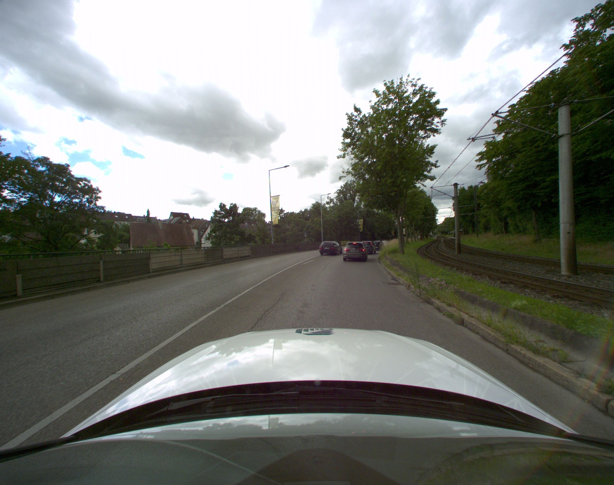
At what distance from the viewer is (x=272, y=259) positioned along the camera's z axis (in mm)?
19536

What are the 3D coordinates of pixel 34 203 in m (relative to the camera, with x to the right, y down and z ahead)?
(-15.11, -2.02, 12.54)

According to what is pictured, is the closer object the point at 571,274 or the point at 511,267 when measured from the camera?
the point at 571,274

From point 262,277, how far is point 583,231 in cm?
2514

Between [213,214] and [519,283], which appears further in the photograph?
[213,214]

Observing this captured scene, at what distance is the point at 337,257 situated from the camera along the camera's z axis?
71.5ft

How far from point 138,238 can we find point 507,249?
190 ft

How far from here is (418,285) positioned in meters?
6.50

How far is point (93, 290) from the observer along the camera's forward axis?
7.09 m

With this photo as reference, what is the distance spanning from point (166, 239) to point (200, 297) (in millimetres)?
50050

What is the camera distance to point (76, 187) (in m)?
13.5

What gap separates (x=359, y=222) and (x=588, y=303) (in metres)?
66.1

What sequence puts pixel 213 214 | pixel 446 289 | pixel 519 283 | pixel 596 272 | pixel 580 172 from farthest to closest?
pixel 213 214 → pixel 580 172 → pixel 596 272 → pixel 519 283 → pixel 446 289

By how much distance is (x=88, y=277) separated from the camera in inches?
297

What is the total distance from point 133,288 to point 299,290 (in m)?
5.49

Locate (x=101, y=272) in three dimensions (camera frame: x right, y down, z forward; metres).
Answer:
(-7.22, 1.08, 7.91)

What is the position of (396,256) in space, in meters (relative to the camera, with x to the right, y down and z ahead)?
(5.83, 1.03, 15.77)

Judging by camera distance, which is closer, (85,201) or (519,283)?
(519,283)

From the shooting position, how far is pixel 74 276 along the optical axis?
713cm

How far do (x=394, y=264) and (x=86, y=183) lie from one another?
1959cm

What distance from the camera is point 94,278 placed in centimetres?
772

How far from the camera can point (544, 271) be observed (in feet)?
32.6

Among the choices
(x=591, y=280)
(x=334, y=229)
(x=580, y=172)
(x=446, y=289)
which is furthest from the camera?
(x=334, y=229)
